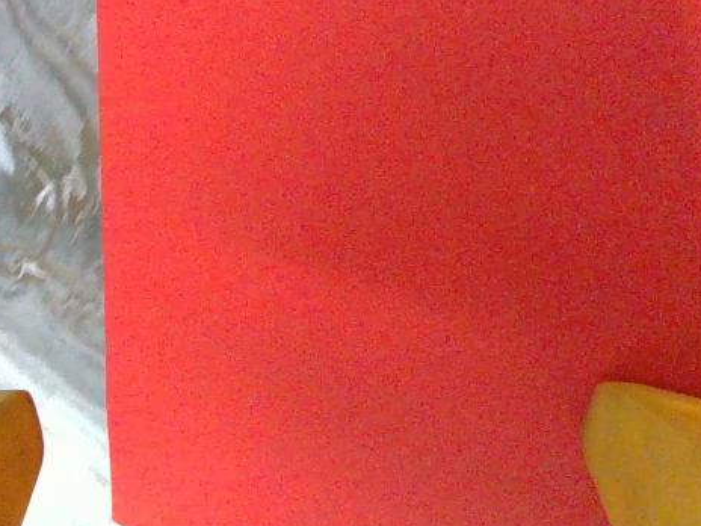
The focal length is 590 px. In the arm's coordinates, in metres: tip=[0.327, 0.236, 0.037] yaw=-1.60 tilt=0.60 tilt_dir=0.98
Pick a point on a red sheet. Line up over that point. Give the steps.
Red sheet: at (447, 97)
Spot straight below the gripper: (372, 366)
Offset right in the picture ≈ 0.014 m
Offset up in the picture ≈ 0.050 m
Picture right, in the arm's axes = (cos(yaw), sin(yaw)) = (cos(-1.60), sin(-1.60)) = (-0.029, -1.000)
Picture up, in the arm's axes = (-sin(yaw), cos(yaw)) = (1.000, -0.029)
Move = offset right × picture right + offset up × picture up = 0.014 × (-0.029, -1.000) + 0.050 × (1.000, -0.029) = (0.050, -0.015) m
Target = tip + move = (0.327, 0.236) + (0.050, -0.015) = (0.377, 0.221) m
Distance to move = √(0.050² + (-0.015)²) = 0.052 m
Already lined up (within 0.02 m)? 0.052 ≥ 0.02, so no
